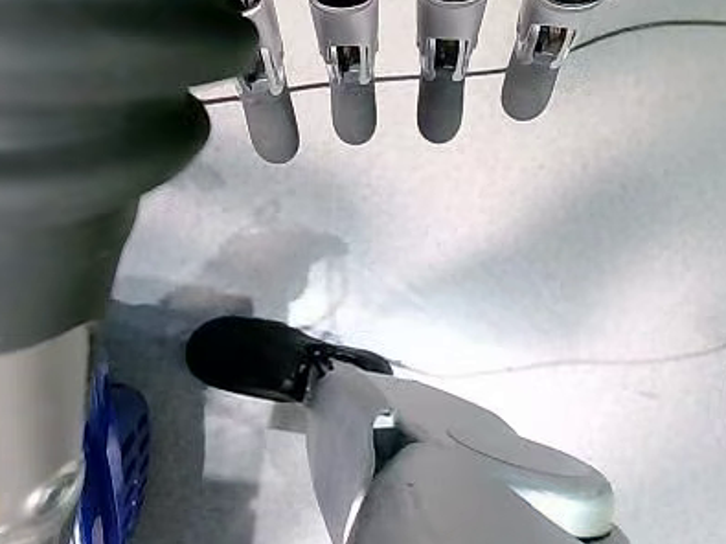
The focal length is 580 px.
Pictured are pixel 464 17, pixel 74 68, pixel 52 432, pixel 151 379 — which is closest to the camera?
pixel 74 68

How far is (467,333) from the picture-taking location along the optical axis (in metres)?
0.613

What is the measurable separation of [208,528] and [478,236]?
1.318ft

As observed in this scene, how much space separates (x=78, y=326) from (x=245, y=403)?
0.537 meters

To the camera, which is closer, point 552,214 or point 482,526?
point 482,526

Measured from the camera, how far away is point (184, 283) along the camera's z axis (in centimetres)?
58.2

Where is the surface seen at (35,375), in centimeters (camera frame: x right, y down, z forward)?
(-3.7, 1.2, 6.7)

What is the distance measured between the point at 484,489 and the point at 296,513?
17.53 inches

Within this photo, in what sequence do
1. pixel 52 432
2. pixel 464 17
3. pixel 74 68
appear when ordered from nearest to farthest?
1. pixel 74 68
2. pixel 52 432
3. pixel 464 17

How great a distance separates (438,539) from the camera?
0.149 m

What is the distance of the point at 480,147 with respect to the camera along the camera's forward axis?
625 mm

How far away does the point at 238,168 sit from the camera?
1.961ft

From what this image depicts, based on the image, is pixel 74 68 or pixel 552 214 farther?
pixel 552 214

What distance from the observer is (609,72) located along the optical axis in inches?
25.31

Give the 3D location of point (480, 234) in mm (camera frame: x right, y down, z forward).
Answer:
(128, -41, 621)

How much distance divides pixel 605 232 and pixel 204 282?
437 mm

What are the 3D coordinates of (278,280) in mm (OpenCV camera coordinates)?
(-87, 8, 596)

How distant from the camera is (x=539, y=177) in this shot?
2.069 ft

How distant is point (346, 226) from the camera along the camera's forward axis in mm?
607

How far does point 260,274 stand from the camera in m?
0.594

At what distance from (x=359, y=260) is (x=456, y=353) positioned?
144 millimetres

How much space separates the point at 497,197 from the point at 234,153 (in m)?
0.283
